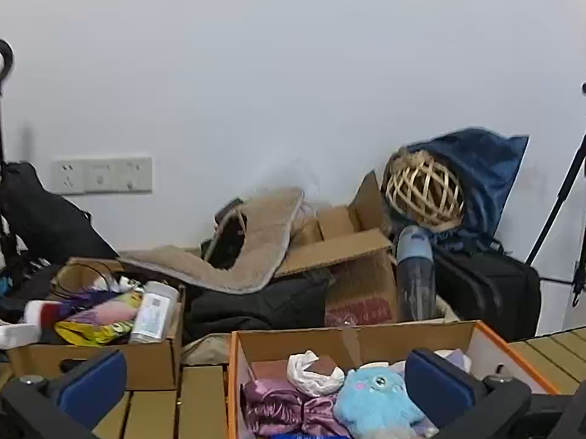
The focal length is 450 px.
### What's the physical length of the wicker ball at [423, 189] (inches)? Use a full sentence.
A ruler laid along the wicker ball at [423, 189] would read about 8.6 inches.

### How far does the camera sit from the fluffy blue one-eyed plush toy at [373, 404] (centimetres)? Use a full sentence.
The fluffy blue one-eyed plush toy at [373, 404] is at a depth of 41.5 centimetres.

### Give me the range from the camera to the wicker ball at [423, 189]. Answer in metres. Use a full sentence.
The range from the camera to the wicker ball at [423, 189] is 1.003 metres.

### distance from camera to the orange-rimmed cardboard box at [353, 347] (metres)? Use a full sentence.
In this image, the depth of the orange-rimmed cardboard box at [353, 347] is roughly 0.556 metres.

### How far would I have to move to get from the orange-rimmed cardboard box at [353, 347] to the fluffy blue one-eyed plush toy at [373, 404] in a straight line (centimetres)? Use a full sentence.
A string stretched from the orange-rimmed cardboard box at [353, 347] to the fluffy blue one-eyed plush toy at [373, 404] would measure 14.3 centimetres.

